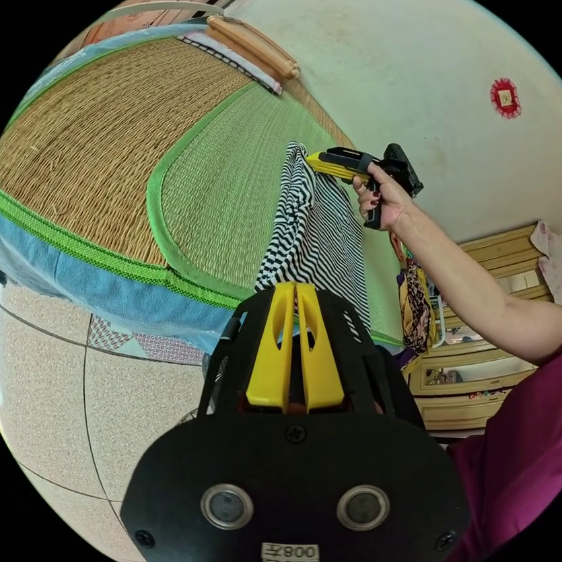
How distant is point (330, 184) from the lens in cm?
48.0

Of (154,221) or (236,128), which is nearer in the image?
(154,221)

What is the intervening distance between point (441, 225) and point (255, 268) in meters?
2.02

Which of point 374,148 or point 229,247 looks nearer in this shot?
point 229,247

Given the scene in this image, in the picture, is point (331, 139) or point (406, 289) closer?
point (331, 139)

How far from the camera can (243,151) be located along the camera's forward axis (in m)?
0.30

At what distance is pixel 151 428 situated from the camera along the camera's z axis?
517mm

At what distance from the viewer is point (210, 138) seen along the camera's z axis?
24.7cm

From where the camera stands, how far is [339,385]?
6.2cm

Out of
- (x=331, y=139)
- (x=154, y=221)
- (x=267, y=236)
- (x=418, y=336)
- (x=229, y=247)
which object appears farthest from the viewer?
(x=418, y=336)

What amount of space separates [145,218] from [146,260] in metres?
0.05

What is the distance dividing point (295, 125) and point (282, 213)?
430mm

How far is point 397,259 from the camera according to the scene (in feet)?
3.80

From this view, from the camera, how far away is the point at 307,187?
0.35 m

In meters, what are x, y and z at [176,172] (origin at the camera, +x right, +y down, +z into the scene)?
(-0.133, -0.137, 0.198)

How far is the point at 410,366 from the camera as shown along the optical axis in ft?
3.17

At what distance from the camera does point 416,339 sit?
0.86 metres

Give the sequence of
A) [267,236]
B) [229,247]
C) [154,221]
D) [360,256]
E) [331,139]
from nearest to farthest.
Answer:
[154,221], [229,247], [267,236], [360,256], [331,139]

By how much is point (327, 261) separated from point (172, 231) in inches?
11.28

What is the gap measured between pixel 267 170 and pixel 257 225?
0.14 meters

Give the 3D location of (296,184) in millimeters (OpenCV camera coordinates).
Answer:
(28, -188, 341)

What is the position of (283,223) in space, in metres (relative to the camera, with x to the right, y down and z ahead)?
(0.004, -0.092, 0.295)

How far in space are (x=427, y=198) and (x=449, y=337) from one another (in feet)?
4.66
